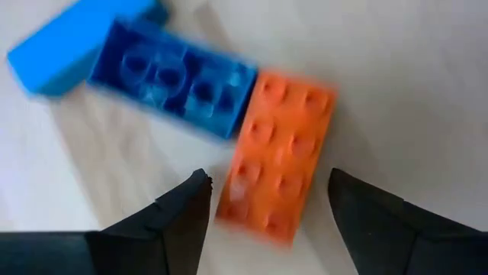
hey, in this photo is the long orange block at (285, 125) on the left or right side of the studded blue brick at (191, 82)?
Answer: right
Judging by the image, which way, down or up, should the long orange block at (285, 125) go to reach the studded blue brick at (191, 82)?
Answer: up
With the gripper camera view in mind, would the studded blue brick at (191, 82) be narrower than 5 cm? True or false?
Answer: True
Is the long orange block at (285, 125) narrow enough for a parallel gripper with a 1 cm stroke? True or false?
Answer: False
